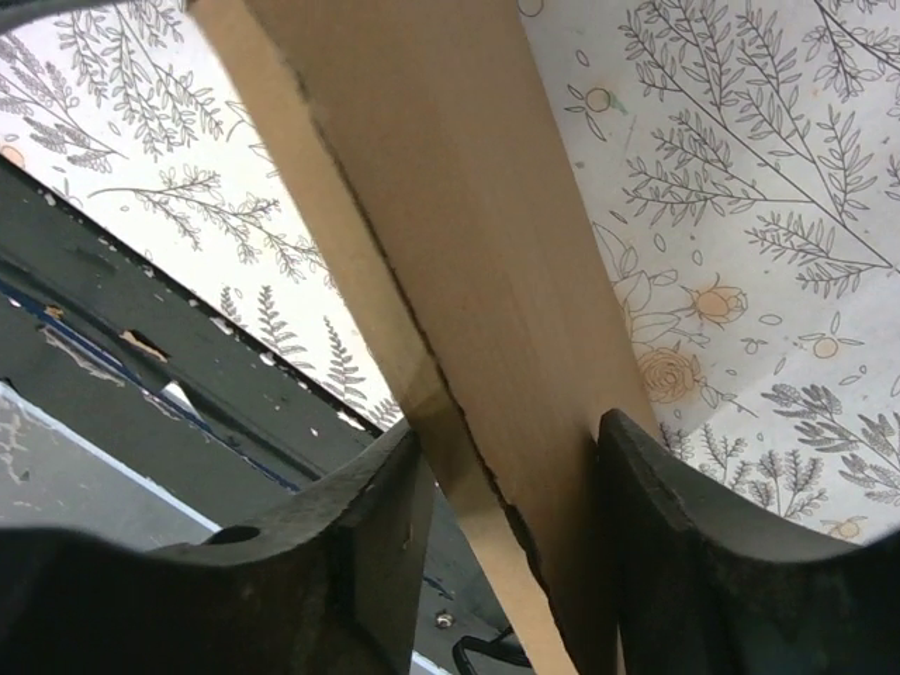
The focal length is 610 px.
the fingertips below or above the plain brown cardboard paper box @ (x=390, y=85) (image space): below
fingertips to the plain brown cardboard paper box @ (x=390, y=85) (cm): 8.3
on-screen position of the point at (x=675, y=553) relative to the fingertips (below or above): below
